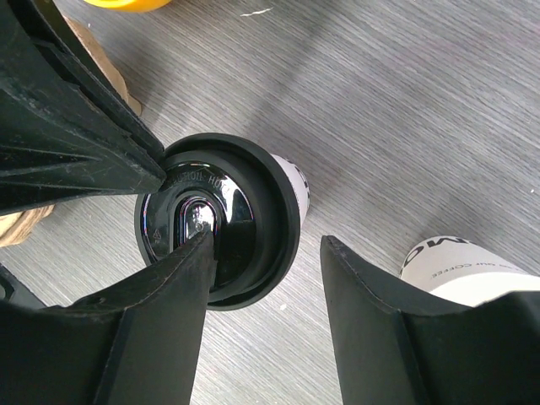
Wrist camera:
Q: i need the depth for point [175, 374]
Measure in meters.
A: about 0.092 meters
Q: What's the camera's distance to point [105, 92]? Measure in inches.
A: about 4.6 inches
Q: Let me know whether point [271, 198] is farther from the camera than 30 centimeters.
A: no
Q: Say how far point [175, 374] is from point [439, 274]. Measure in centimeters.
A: about 12.9 centimeters
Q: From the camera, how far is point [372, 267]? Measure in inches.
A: about 4.0 inches
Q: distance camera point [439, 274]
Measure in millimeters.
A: about 160 millimeters
